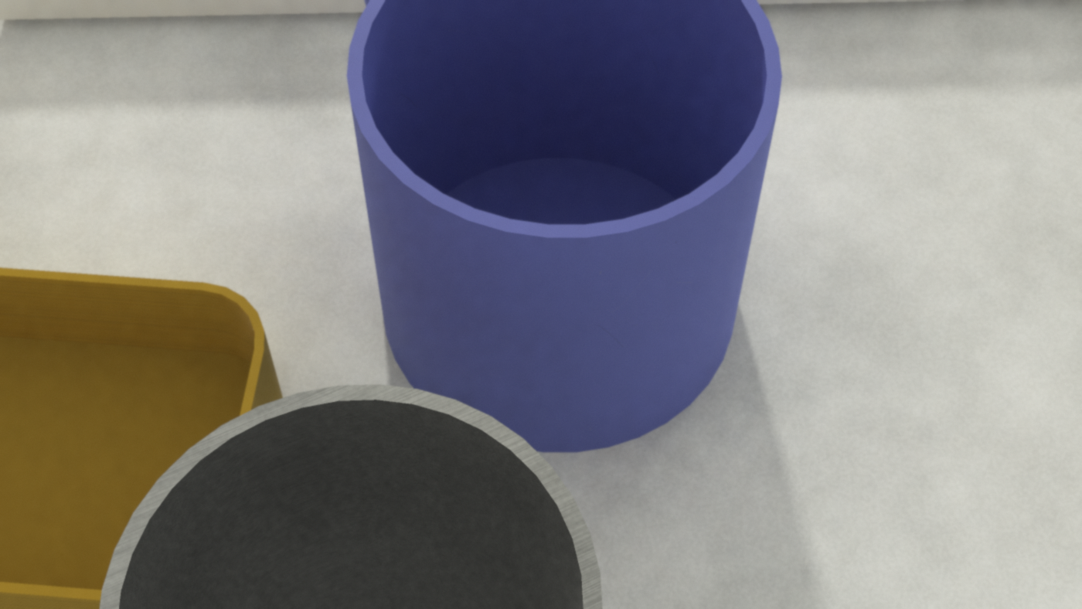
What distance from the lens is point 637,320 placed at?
31.0 centimetres

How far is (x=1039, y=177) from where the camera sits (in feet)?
1.301

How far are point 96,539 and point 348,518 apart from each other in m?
0.082

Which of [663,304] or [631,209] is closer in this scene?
[663,304]

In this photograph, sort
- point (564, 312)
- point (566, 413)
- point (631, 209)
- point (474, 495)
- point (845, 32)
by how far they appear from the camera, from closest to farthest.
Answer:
point (474, 495) → point (564, 312) → point (566, 413) → point (631, 209) → point (845, 32)

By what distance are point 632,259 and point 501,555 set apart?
6.1 cm

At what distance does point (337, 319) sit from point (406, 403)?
0.387 ft

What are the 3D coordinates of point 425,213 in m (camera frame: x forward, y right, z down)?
(0.290, -0.022, -0.017)

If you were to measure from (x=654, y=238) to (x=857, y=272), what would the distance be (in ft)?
0.358

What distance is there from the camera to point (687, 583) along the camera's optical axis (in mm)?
334

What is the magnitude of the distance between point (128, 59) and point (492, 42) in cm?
12.0

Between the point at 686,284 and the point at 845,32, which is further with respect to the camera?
the point at 845,32

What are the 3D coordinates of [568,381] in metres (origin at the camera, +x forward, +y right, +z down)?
(0.325, 0.006, 0.016)

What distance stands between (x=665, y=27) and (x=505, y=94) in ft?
0.153

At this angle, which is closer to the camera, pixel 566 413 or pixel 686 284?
pixel 686 284

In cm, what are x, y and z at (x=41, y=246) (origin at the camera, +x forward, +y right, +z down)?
(38.3, -12.5, -1.4)

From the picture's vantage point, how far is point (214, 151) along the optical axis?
1.313 feet

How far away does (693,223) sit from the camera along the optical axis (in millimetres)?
290

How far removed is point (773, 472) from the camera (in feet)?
1.146

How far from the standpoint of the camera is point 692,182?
0.375 m

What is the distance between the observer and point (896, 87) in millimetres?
413

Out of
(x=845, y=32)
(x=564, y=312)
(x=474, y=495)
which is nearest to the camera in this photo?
(x=474, y=495)

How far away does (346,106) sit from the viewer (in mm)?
409
